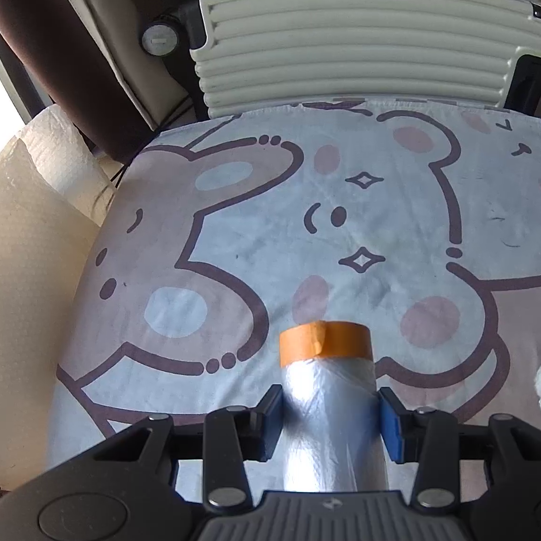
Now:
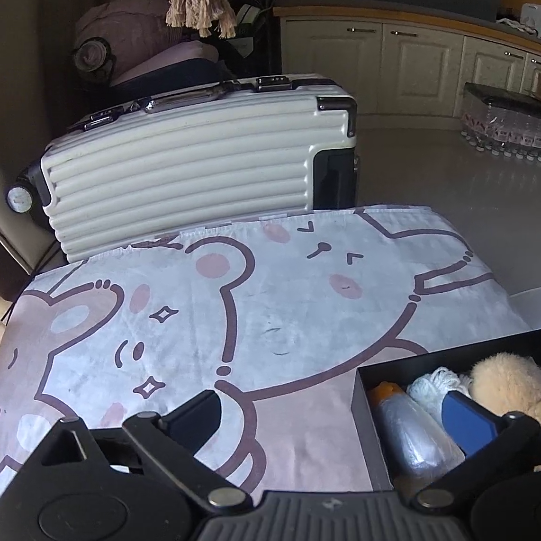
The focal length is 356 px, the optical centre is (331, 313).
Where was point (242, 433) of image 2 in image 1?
[483, 325]
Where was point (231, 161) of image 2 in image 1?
[439, 38]
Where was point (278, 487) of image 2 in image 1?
[523, 390]
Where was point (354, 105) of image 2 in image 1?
out of view
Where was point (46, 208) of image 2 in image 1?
[194, 52]
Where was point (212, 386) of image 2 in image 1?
[444, 268]
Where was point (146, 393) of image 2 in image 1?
[360, 266]
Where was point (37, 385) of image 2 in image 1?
[178, 251]
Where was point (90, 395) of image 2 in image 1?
[272, 263]
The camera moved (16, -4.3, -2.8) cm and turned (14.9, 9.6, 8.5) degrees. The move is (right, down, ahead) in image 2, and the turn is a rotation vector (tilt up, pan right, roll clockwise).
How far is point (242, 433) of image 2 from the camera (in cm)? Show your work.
Same point in image 1: (483, 325)
Lens distortion: too large to triangulate
Estimated depth ≈ 29.7 cm
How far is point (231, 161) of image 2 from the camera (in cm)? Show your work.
Same point in image 1: (439, 38)
Lens distortion: too large to triangulate
Estimated depth ≈ 43.6 cm
